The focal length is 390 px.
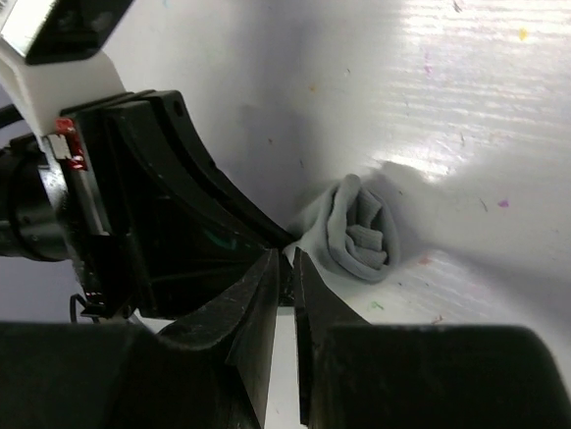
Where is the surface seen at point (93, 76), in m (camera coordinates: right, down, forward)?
(-0.083, -0.060, 0.167)

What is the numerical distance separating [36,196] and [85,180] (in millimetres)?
40

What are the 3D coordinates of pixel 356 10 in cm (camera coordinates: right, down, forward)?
(2.8, -8.2, 15.1)

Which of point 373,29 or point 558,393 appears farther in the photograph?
point 373,29

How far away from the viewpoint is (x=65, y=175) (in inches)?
5.90

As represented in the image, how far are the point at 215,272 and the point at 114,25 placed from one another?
4.56 inches

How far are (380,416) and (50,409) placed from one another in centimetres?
2.5

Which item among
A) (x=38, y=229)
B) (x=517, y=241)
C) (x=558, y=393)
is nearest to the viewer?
(x=558, y=393)

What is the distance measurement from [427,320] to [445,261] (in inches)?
1.23

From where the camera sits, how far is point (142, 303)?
184 mm

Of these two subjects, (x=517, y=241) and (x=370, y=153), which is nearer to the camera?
(x=517, y=241)

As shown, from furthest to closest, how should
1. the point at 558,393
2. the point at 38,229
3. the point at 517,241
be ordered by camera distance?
the point at 38,229 → the point at 517,241 → the point at 558,393

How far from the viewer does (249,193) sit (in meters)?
0.24

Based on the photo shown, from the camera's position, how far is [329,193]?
0.18 m

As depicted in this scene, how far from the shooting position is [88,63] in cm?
16.5

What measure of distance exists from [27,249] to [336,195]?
5.82 inches

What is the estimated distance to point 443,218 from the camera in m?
0.15

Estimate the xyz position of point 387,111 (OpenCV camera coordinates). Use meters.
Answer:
(0.041, -0.042, 0.154)

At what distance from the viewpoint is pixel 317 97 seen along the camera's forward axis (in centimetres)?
17.9

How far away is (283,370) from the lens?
26.9 centimetres

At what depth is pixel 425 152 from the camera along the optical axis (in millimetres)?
146

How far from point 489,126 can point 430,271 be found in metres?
0.06

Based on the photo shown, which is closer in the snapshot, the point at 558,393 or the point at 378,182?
the point at 558,393
